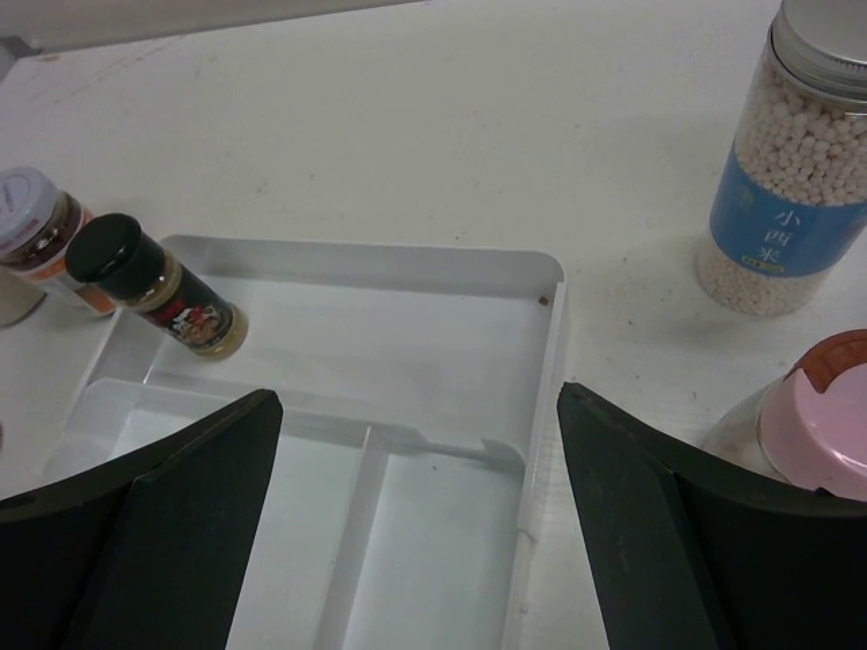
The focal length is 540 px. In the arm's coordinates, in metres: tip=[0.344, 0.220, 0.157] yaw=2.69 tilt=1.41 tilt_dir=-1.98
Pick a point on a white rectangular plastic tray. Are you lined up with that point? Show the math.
White rectangular plastic tray: pixel (411, 362)
Spot straight below the gripper: (497, 500)
Gap right in the picture ≈ -0.044 m
Gap up in the picture ≈ 0.080 m
Picture right, in the arm's axes = (cos(yaw), sin(yaw)) = (cos(2.69), sin(2.69)) = (-0.900, 0.436)
Picture up, in the arm's axes = (-sin(yaw), cos(yaw)) = (-0.436, -0.900)
Move = gap right * picture right + gap up * picture up = -0.044 * (-0.900, 0.436) + 0.080 * (-0.436, -0.900) = (0.005, -0.091) m
New position = tip + move = (0.344, 0.220) + (0.005, -0.091) = (0.349, 0.129) m
Distance to move = sqrt(0.005^2 + (-0.091)^2) = 0.091 m
Lined up (within 0.02 m)? 0.091 >= 0.02, so no
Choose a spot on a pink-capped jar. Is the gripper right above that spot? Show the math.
Pink-capped jar: pixel (799, 432)
Spot straight below the gripper: (497, 500)
Gap right in the picture ≈ 0.103 m
Gap up in the picture ≈ -0.009 m, ignoring height (the point only appears above the landing spot because of the viewpoint)
Picture right, in the arm's axes = (cos(yaw), sin(yaw)) = (cos(2.69), sin(2.69)) = (-0.900, 0.436)
Picture up, in the arm's axes = (-sin(yaw), cos(yaw)) = (-0.436, -0.900)
Move = gap right * picture right + gap up * picture up = 0.103 * (-0.900, 0.436) + (-0.009) * (-0.436, -0.900) = (-0.089, 0.053) m
New position = tip + move = (0.344, 0.220) + (-0.089, 0.053) = (0.255, 0.273) m
Distance to move = sqrt((-0.089)^2 + 0.053^2) = 0.104 m
Lined up (within 0.02 m)? 0.104 >= 0.02, so no
